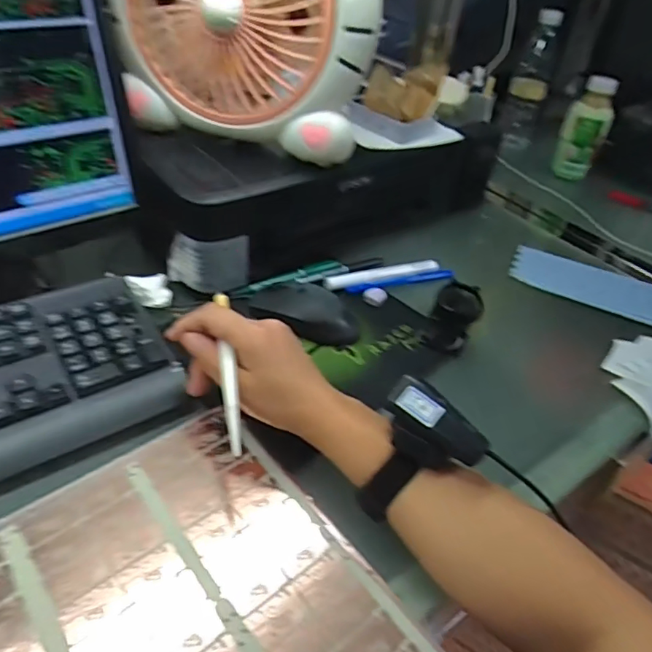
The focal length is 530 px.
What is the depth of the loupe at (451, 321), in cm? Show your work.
Opposite edges: (466, 284), (441, 352)
True span ≈ 7.2 cm
Span in the image = √((466 - 441)² + (352 - 284)²) = 72 px
Depth = focal length · true span / span in the image = 530 · 7.2 / 72 = 53.0 cm
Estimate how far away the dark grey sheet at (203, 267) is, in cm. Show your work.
Opposite edges: (166, 262), (249, 262)
True span ≈ 8.5 cm
Span in the image = 249 - 166 = 83 px
Depth = focal length · true span / span in the image = 530 · 8.5 / 83 = 54.3 cm
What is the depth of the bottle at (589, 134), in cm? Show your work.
Opposite edges: (605, 76), (565, 179)
True span ≈ 18.1 cm
Span in the image = √((605 - 565)² + (179 - 76)²) = 110 px
Depth = focal length · true span / span in the image = 530 · 18.1 / 110 = 87.2 cm
